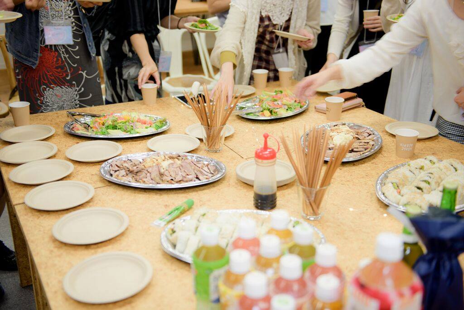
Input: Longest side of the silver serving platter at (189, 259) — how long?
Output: I make the silver serving platter at (189, 259) about 1 foot.
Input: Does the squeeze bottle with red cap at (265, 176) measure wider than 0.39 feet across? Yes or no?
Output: No
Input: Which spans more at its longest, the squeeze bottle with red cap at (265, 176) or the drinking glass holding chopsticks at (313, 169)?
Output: the drinking glass holding chopsticks
